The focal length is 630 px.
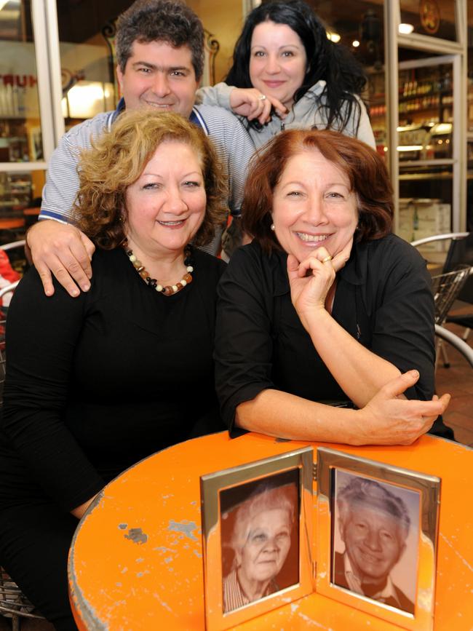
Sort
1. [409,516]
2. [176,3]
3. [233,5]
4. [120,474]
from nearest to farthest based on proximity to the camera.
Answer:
[409,516] < [120,474] < [176,3] < [233,5]

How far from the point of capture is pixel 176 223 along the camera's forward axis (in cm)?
171

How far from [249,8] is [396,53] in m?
1.71

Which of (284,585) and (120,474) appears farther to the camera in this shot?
(120,474)

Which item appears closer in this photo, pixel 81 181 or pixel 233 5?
pixel 81 181

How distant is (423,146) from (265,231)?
215 inches

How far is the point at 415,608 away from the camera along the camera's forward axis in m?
0.84

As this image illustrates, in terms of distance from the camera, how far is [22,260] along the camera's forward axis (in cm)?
422

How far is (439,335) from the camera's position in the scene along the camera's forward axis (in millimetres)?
2191

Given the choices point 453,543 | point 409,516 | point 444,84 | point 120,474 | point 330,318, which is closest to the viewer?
point 409,516

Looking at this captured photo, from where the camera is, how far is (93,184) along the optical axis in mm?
1696

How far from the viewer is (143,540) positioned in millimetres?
1056

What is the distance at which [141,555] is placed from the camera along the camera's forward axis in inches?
39.9

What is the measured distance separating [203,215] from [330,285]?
43 cm

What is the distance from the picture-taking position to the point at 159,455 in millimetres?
1372

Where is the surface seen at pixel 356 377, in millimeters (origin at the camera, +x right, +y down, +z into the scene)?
(285, 147, 1484)

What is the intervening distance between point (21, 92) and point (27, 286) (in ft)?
9.72

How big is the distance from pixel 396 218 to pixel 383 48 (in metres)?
1.64

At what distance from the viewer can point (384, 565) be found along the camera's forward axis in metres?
0.86

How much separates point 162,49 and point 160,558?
66.7 inches

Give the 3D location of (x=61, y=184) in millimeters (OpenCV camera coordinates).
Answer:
(-592, -443, 2119)

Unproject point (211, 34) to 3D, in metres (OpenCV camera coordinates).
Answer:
(-0.19, -2.14, 4.78)

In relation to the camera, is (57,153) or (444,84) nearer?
(57,153)
